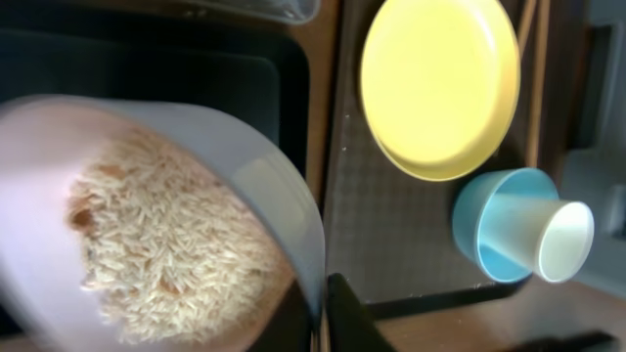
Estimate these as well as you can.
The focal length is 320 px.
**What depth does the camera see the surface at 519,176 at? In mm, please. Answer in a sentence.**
The distance between the lens and the surface at 519,176 is 312 mm.

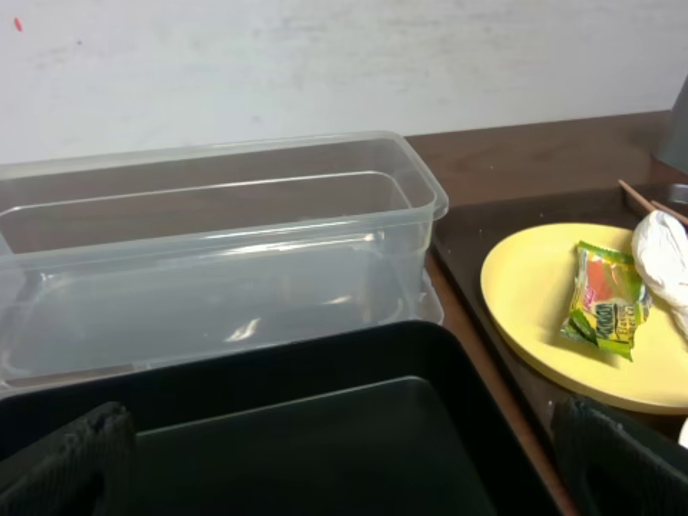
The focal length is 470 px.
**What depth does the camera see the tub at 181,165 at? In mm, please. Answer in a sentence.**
The distance between the lens and the tub at 181,165 is 360 mm.

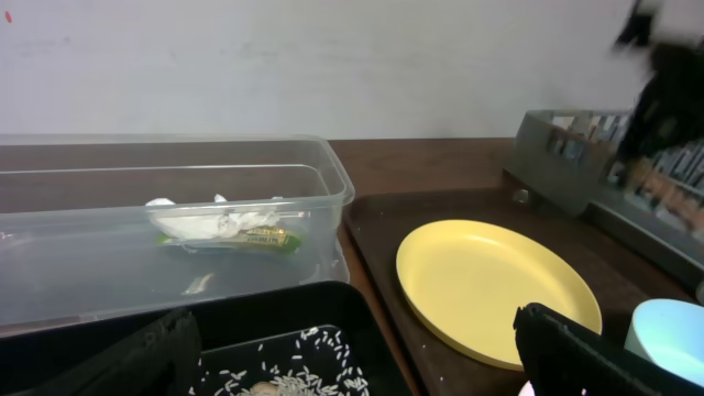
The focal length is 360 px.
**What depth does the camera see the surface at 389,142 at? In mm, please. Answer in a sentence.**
The distance between the lens and the surface at 389,142 is 653 mm.

